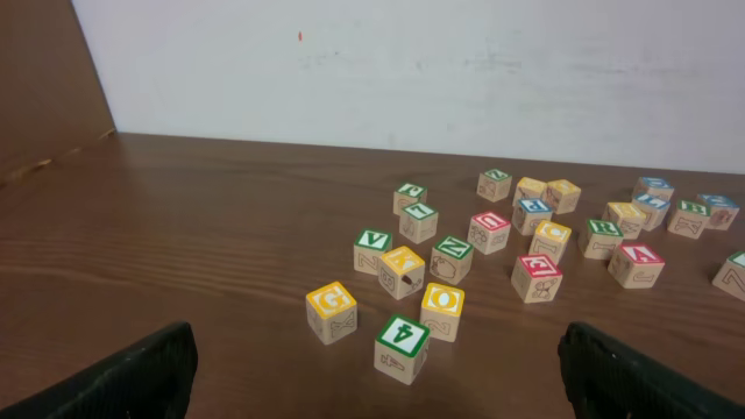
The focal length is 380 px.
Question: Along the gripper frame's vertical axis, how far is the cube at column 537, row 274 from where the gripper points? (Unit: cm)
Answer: 11.7 centimetres down.

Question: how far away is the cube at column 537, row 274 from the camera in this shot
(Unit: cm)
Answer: 32.0 centimetres.

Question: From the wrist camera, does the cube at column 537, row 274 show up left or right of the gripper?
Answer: Right.

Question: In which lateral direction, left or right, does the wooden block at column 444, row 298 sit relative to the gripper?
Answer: Right.

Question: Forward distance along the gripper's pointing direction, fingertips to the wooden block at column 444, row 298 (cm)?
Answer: 16.4 centimetres.

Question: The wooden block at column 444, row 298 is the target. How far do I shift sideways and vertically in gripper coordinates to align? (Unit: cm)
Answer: 5.4 centimetres to the right; 11.9 centimetres down.

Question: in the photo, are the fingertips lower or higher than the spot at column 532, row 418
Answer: Higher.

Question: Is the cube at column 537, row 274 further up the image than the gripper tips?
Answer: Yes.

